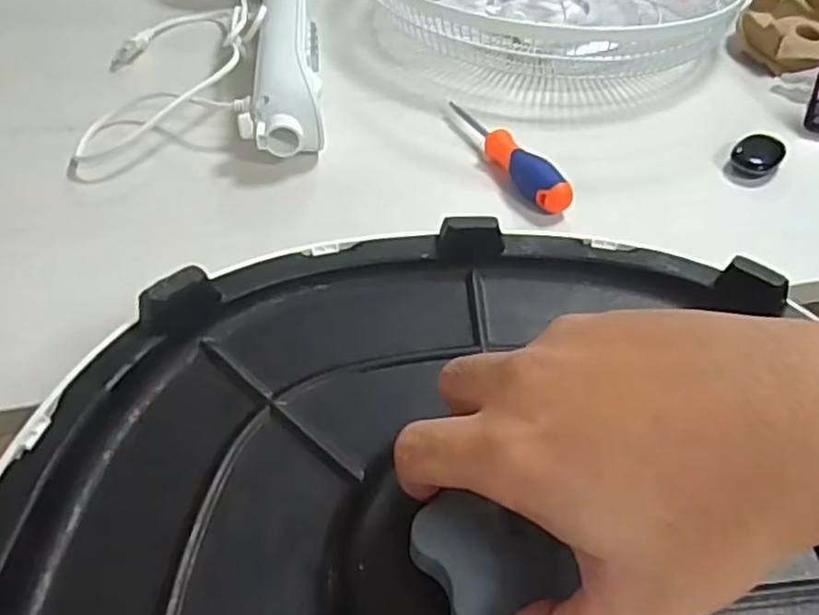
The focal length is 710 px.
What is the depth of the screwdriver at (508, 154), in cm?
63.5
